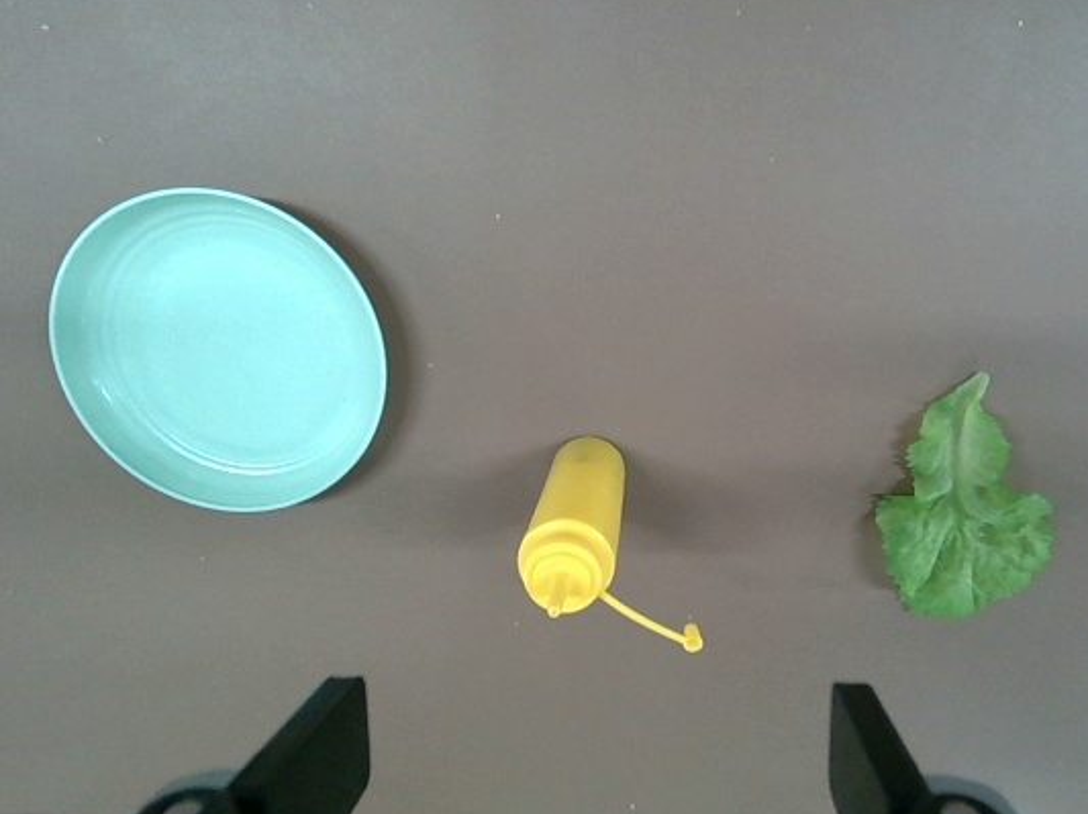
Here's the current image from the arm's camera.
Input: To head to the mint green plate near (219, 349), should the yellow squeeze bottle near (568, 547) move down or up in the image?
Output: Up
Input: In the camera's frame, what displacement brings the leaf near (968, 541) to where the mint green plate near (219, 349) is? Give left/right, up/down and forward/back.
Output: Left: 0.479 m, up: 0.125 m, back: 0.038 m
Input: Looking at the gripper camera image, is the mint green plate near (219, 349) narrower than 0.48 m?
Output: Yes
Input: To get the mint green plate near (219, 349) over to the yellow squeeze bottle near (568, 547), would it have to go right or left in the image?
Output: Right
